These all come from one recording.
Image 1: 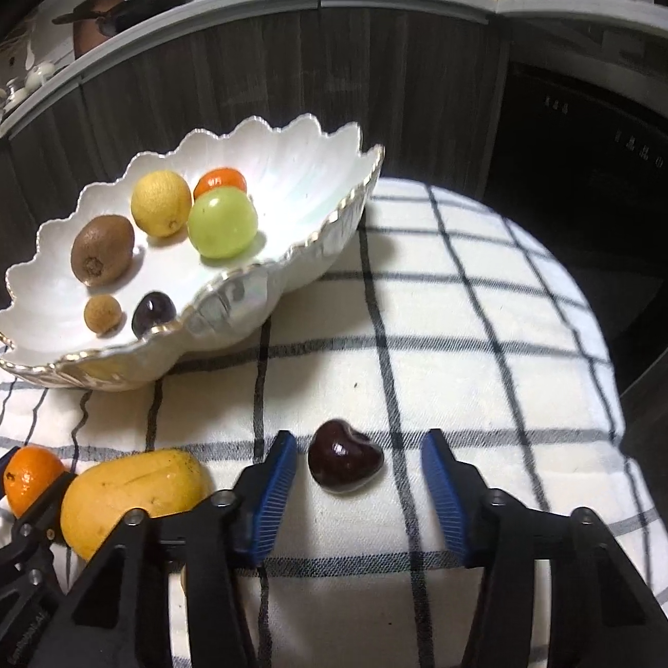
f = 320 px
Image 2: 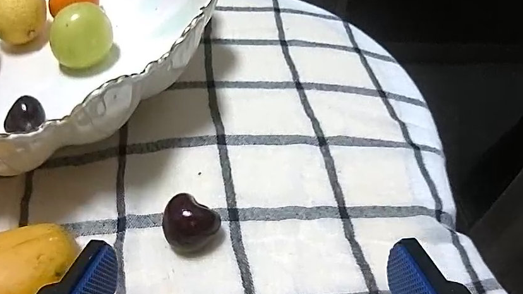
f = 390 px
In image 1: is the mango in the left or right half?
left
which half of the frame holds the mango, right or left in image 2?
left
